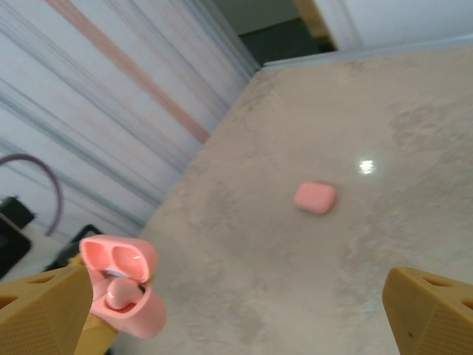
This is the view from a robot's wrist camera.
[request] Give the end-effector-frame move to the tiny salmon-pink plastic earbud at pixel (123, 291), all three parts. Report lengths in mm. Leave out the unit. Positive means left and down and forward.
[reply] (57, 45, 35)
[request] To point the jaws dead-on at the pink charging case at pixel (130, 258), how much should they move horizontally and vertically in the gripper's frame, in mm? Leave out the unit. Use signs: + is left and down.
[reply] (56, 35)
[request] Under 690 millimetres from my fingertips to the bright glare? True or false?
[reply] True.
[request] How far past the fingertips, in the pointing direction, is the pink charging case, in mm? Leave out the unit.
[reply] 47
